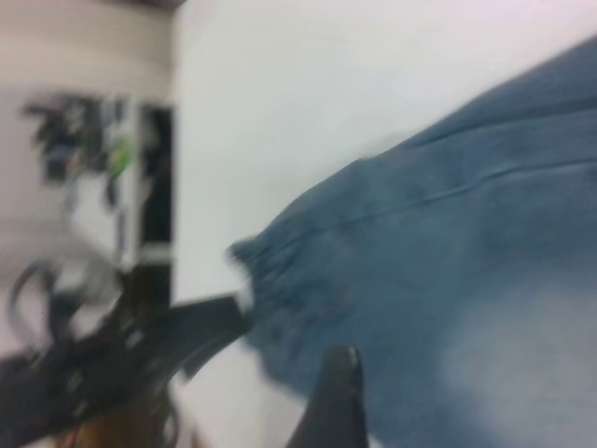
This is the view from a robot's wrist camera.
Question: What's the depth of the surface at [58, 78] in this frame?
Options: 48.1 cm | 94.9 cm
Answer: 94.9 cm

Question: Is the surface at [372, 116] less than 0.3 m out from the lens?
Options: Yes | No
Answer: No

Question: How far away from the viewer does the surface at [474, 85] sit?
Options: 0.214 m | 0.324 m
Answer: 0.324 m

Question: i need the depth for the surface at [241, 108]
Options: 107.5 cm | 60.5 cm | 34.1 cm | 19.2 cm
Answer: 60.5 cm

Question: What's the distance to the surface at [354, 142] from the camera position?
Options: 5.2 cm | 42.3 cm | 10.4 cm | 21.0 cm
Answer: 42.3 cm

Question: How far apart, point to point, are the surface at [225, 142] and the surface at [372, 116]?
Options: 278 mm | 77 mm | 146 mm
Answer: 278 mm

